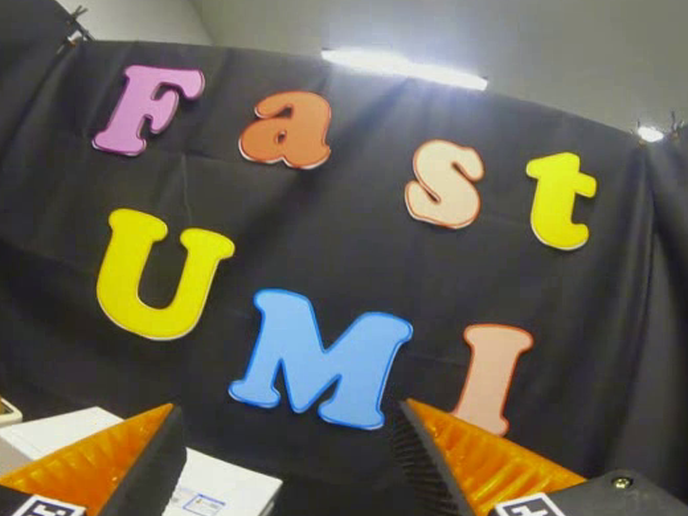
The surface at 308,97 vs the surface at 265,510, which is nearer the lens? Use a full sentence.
Comparing the surface at 308,97 and the surface at 265,510, the smaller distance from the camera belongs to the surface at 265,510.
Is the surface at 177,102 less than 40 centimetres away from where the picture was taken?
No
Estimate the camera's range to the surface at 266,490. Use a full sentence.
The photo places the surface at 266,490 at a depth of 60.9 centimetres.
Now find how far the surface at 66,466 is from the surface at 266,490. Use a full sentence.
The actual distance between the surface at 266,490 and the surface at 66,466 is close to 64.4 centimetres.
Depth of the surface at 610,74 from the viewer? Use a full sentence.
The z-distance from the camera to the surface at 610,74 is 204.4 centimetres.
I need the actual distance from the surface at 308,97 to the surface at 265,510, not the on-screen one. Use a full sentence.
A string stretched from the surface at 308,97 to the surface at 265,510 would measure 104.9 centimetres.
